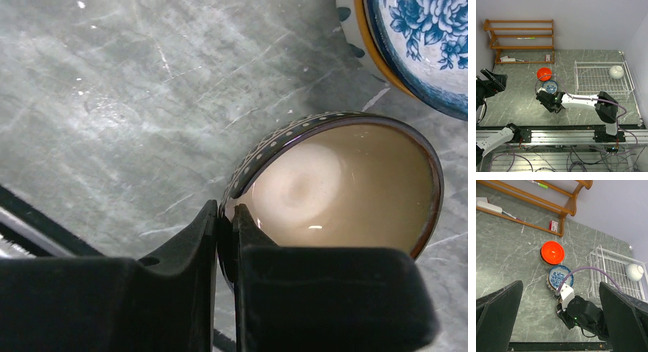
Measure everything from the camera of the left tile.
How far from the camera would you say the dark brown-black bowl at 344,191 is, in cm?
About 17.5 cm.

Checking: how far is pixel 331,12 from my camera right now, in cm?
It's 15.6 cm away.

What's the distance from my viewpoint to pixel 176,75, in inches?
Roughly 6.4 in from the viewpoint.

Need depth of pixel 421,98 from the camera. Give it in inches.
Pixel 421,98 sits about 4.2 in away.

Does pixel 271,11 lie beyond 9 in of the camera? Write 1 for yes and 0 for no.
0

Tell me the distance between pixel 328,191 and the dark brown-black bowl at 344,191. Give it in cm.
approx 0.9 cm

